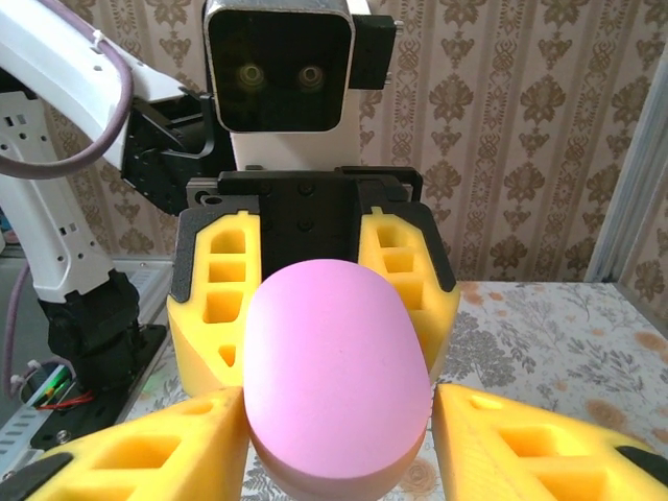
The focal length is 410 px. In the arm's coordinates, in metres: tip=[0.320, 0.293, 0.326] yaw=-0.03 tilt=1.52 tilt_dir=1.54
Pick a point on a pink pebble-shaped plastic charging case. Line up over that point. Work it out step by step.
Pink pebble-shaped plastic charging case: pixel (337, 388)
Spot straight below the gripper: (342, 405)
Offset right in the image: about -0.002 m
Offset up in the image: about -0.006 m (as if seen from straight overhead; perspective puts the point's pixel above the landing spot)
Image right, in the arm's axes = (cos(yaw), sin(yaw)) = (cos(-0.03), sin(-0.03)) = (1.000, -0.030)
Image up, in the arm's axes = (-sin(yaw), cos(yaw)) = (0.030, 1.000)
Move = offset right * image right + offset up * image up = -0.002 * (1.000, -0.030) + (-0.006) * (0.030, 1.000) = (-0.002, -0.006) m
Goal = tip + move = (0.320, 0.293) + (-0.002, -0.006) = (0.318, 0.287) m
Distance to move = sqrt((-0.002)^2 + (-0.006)^2) = 0.006 m
Lined up before the move (within 0.02 m)? 0.006 < 0.02, so yes
